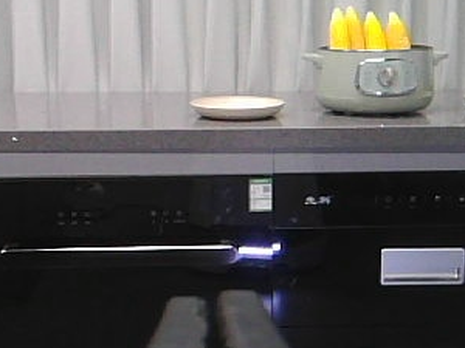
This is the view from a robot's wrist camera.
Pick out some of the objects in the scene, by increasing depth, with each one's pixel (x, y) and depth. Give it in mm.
1. metal cooking pot: [400, 81], 1543 mm
2. yellow corn cob: [338, 36], 1648 mm

